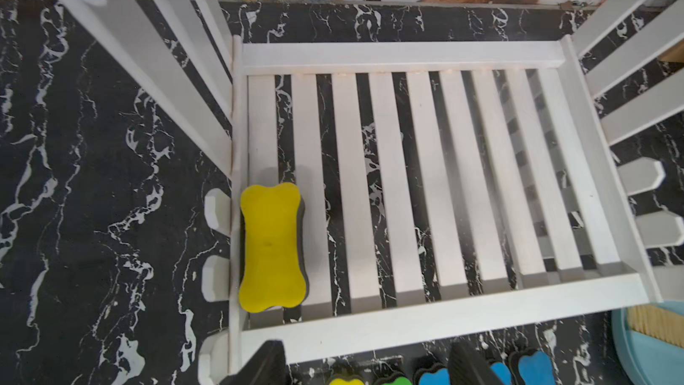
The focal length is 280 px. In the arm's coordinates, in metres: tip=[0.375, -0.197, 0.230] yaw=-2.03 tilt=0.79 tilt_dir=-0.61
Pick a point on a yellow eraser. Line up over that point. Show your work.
Yellow eraser: pixel (274, 281)
Going straight down, the gripper lands at: (350, 327)
Gap right in the image ≈ -0.045 m
Gap up in the image ≈ 0.025 m
Image right, in the arm's axes = (cos(yaw), sin(yaw)) = (cos(-2.03), sin(-2.03)) = (-0.443, -0.896)
Image up, in the arm's axes = (-sin(yaw), cos(yaw)) = (0.896, -0.443)
Move = gap right * image right + gap up * image up = -0.045 * (-0.443, -0.896) + 0.025 * (0.896, -0.443) = (0.042, 0.029) m
Target = tip + move = (0.375, -0.197) + (0.042, 0.029) = (0.417, -0.168) m
Length of the move = sqrt(0.042^2 + 0.029^2) = 0.051 m
Lined up already (within 0.02 m)? 0.051 >= 0.02, so no
